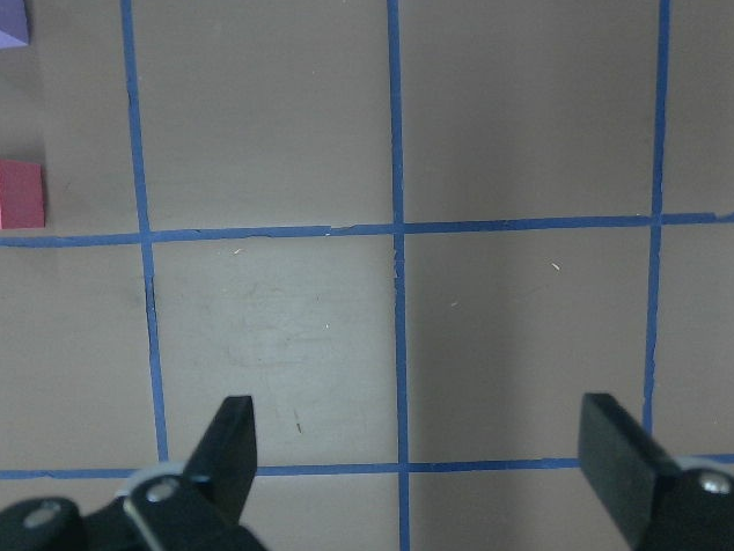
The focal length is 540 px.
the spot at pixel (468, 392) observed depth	0.526 m
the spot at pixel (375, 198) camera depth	0.504 m
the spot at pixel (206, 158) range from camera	0.505 m
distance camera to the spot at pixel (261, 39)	0.489 m
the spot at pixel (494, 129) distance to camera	0.491 m
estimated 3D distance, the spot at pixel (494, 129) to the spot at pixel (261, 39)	0.226 m
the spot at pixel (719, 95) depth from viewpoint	0.480 m
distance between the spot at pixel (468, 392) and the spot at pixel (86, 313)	0.379 m
